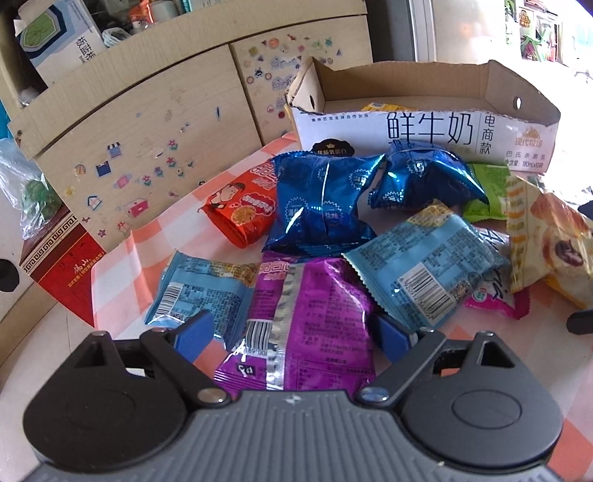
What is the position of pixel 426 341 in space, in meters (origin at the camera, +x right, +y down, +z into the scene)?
(0.046, 0.032, 0.083)

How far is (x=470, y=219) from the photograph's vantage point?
17.8 cm

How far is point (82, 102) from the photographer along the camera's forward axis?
196 millimetres

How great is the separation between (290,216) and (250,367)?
3.91 inches

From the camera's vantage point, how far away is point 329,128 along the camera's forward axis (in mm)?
234

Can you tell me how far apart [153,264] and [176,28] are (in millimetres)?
263

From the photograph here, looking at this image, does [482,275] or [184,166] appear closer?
[482,275]

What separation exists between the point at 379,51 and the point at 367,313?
1.825 feet

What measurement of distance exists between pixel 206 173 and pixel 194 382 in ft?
1.057

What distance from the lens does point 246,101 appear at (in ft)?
1.050

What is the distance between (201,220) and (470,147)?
0.924ft

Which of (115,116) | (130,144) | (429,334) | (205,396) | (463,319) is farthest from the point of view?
(130,144)

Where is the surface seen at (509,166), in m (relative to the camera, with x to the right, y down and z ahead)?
(0.221, -0.083, 0.208)

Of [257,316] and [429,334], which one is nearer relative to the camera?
[429,334]

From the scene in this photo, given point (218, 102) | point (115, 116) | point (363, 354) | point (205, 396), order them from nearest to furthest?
point (205, 396) < point (363, 354) < point (115, 116) < point (218, 102)

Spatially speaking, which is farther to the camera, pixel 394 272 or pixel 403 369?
pixel 394 272

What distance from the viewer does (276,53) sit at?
0.302m

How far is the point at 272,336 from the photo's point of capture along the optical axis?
13.6 cm

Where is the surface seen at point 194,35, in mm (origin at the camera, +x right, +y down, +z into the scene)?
(-113, -243, 231)

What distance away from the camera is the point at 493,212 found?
0.174m

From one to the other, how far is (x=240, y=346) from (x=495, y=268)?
0.509ft

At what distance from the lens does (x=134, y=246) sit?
0.907ft

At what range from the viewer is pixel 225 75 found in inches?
11.14
